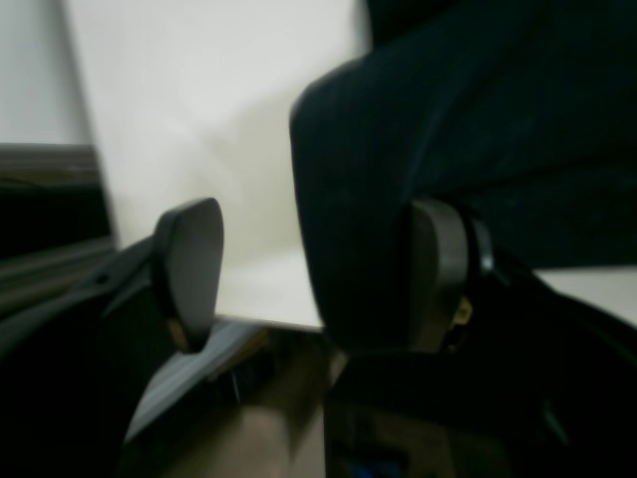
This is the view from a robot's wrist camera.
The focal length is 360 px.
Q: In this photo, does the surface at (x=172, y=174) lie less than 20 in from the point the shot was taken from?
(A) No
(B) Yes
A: B
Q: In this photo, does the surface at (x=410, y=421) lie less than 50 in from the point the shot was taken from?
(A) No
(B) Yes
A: B
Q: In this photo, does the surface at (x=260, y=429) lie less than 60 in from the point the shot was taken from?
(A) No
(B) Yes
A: B
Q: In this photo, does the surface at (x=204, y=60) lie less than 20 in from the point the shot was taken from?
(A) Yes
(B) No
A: A
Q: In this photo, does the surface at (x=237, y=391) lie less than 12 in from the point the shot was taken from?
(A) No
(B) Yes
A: A
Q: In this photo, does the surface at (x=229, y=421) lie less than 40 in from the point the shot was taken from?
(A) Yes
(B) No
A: A
